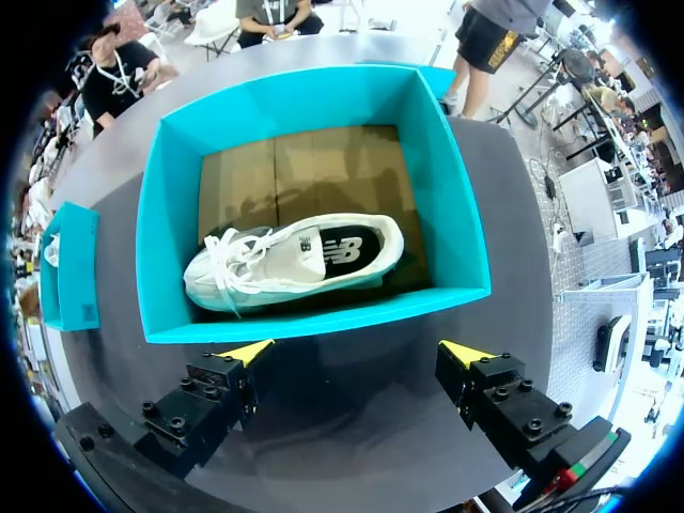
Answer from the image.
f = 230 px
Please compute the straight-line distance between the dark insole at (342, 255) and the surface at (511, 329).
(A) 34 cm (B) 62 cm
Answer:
A
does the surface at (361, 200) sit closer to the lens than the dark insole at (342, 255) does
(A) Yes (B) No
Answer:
B
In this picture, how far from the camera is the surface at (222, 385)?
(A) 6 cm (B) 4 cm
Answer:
A
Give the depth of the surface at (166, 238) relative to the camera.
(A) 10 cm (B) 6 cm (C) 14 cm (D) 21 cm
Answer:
D
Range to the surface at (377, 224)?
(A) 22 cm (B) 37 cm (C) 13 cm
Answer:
A
